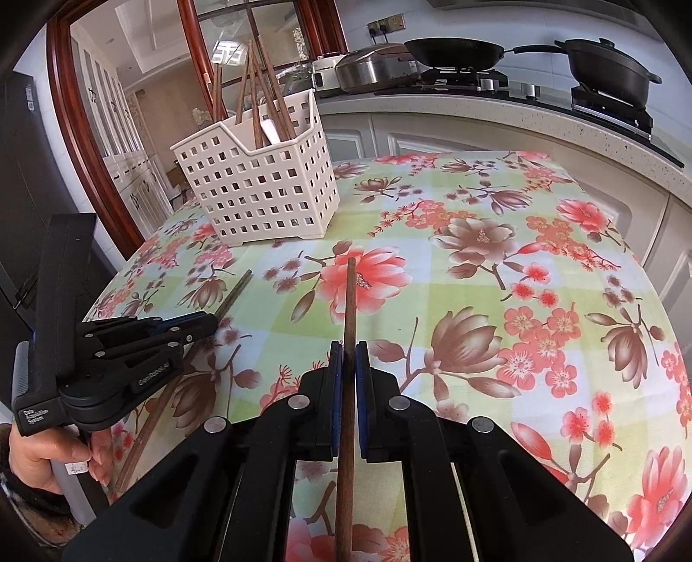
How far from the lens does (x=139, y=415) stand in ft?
0.517

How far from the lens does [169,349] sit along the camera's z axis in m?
0.132

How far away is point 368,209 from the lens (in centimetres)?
30.1

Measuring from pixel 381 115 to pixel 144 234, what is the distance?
169.7cm

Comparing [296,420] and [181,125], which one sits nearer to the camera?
[296,420]

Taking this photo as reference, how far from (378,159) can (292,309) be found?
1.101 ft

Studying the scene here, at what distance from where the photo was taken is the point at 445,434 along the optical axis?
0.229ft

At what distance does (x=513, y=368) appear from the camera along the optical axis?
13.4 centimetres

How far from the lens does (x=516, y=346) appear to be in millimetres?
143

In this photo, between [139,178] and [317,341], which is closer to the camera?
[317,341]

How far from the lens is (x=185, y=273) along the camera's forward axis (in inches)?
11.83

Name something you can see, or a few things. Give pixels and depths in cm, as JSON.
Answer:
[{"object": "counter", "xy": [541, 346], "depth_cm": 13.7}]

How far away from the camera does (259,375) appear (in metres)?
0.172

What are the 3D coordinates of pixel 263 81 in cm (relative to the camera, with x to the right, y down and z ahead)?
(-9.7, -23.3, 22.7)

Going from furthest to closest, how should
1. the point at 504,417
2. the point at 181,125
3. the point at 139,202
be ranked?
the point at 181,125 → the point at 139,202 → the point at 504,417

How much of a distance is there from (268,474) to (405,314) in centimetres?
14.8

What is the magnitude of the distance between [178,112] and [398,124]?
19.176ft

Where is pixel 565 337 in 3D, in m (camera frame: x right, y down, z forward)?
(0.147, 0.035, 0.134)
